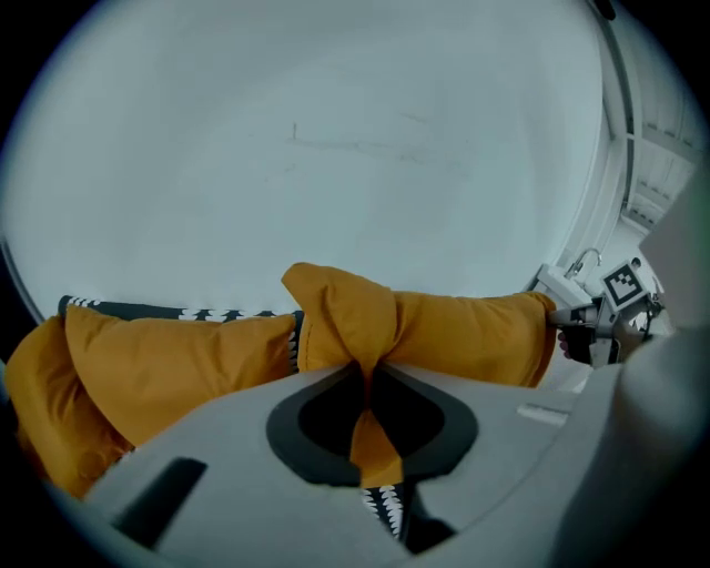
Q: Compared to pixel x=463, y=140, how much farther from the lens is pixel x=450, y=269? A rough figure will do.
A: Around 172 mm.
Q: So how far away from us is pixel x=222, y=259 in this picture? A rough figure will do.
A: Around 238 mm.
Q: is pixel x=249, y=269 closer than 140 mm to the camera
A: No.
Q: how far away is pixel x=222, y=259 from pixel x=443, y=288
A rough figure will do.
A: Around 490 mm.
